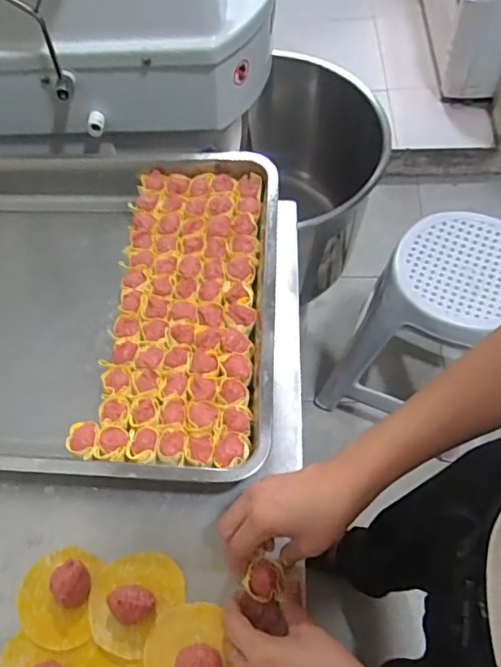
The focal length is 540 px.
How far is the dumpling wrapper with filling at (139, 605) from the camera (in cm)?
45.9
